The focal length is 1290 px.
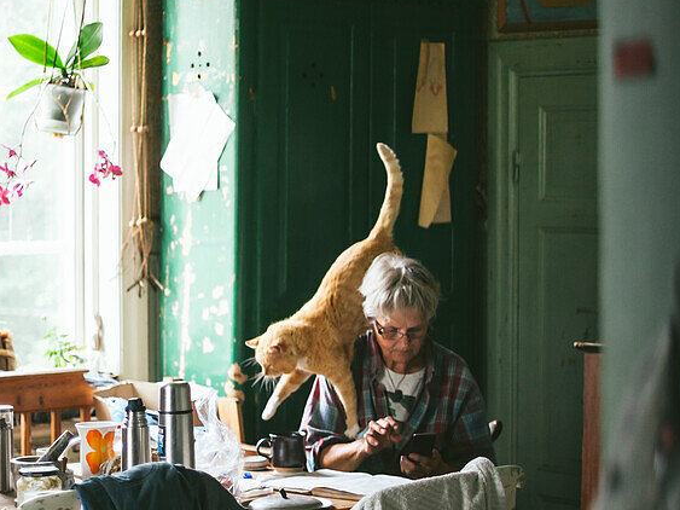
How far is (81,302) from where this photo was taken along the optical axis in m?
4.52

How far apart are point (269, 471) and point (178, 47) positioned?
1.71 metres

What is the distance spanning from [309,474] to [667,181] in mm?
2886

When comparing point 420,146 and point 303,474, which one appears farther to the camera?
point 420,146

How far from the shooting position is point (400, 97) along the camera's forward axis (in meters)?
4.51

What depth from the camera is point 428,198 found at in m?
4.59

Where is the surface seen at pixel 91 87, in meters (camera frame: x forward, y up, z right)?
(4.41, 0.56, -0.83)

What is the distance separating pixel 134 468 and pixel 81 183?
85.8 inches

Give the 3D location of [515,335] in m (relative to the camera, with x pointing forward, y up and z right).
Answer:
(4.67, -0.29, 0.63)

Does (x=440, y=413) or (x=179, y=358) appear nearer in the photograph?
(x=440, y=413)

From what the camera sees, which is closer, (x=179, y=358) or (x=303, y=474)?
(x=303, y=474)

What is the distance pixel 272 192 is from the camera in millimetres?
4259

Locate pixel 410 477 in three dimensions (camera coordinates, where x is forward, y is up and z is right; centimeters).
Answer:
(323, -55, 18)

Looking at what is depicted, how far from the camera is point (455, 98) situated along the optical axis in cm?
464

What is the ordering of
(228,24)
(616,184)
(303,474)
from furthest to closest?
(228,24)
(303,474)
(616,184)

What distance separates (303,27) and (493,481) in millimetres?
2121

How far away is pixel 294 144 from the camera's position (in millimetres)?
4300

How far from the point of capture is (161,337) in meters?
4.53

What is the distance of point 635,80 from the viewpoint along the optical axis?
413 millimetres

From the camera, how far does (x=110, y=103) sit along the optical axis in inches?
177

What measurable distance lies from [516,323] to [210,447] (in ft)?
6.15

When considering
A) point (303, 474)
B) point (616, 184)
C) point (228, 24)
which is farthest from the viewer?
point (228, 24)

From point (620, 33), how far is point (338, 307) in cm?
302
